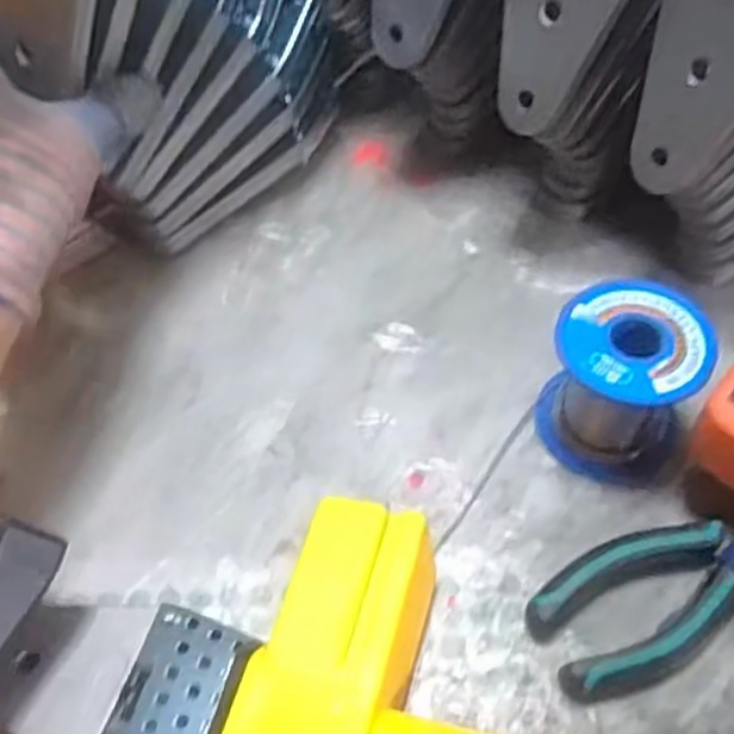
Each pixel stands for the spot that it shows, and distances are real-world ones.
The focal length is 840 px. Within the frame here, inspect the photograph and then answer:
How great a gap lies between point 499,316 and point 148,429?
0.599 ft

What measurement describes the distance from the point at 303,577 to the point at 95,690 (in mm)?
88

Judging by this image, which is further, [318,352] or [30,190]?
[318,352]

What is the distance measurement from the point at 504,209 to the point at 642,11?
128 millimetres

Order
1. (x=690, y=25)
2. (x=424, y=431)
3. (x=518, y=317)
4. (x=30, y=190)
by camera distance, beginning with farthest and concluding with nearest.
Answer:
(x=518, y=317) > (x=424, y=431) > (x=690, y=25) > (x=30, y=190)

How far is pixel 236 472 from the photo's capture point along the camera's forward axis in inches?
15.09

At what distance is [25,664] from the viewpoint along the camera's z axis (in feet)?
1.019

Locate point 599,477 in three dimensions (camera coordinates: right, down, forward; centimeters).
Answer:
(10.5, 5.1, 37.6)

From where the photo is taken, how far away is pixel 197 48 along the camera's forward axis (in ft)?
1.308

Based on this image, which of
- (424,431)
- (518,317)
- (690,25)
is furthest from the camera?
(518,317)

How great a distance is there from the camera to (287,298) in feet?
1.466

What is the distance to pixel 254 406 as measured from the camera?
40.5 centimetres

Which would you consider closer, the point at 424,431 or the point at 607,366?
the point at 607,366

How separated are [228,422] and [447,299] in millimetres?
130

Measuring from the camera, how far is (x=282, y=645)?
0.280 m

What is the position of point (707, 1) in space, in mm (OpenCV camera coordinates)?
(130, -136, 342)

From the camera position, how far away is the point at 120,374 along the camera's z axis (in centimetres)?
42.0

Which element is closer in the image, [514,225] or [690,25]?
[690,25]

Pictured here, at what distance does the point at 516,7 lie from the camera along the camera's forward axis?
1.258 feet

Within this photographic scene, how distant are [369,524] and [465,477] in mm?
79

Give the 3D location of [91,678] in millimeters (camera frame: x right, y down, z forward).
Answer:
(-103, 117, 301)

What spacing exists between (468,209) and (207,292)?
0.491 ft

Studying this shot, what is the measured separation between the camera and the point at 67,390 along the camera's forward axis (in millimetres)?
412
